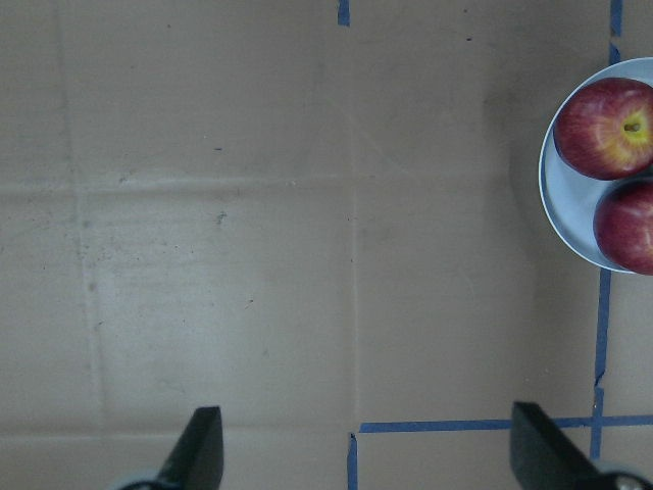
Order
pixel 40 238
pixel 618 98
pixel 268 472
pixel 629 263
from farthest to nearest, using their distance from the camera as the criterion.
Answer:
1. pixel 268 472
2. pixel 40 238
3. pixel 629 263
4. pixel 618 98

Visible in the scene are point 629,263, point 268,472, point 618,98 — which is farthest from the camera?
point 268,472

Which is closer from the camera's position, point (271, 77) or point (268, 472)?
point (271, 77)

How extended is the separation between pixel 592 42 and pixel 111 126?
428 millimetres

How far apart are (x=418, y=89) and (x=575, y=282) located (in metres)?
0.228

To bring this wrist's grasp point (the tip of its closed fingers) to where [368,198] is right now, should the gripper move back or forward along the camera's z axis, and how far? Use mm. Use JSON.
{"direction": "forward", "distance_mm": 267}

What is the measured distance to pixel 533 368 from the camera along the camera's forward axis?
44.7 cm

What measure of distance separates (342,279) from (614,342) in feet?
0.863

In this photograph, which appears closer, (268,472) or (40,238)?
(40,238)

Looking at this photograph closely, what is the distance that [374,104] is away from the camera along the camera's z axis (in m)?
0.417

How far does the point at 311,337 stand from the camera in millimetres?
444

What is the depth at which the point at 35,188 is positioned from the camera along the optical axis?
16.76 inches

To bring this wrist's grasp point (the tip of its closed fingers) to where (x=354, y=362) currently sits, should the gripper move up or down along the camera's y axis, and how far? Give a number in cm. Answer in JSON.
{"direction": "down", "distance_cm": 5.2}

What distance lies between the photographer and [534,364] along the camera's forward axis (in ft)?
1.466

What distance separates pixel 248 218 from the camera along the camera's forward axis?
0.430m

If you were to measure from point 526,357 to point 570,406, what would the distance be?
0.217 feet

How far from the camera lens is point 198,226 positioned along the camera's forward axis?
0.431 m

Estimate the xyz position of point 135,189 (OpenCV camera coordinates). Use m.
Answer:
(-0.173, -0.052, 0.426)

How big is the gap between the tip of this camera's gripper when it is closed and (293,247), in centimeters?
28.2

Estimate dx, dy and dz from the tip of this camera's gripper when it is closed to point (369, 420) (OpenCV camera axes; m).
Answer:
(0.028, 0.108, 0.293)

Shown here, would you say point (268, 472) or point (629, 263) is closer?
point (629, 263)

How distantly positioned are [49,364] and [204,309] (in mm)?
157

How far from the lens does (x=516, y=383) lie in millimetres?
449

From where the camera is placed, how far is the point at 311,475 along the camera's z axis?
46.1 cm

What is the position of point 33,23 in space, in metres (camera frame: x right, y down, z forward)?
(-0.256, -0.193, 0.408)

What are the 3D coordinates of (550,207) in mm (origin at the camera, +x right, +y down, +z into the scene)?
(195, -34, 415)

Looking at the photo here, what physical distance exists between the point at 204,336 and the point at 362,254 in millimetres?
166
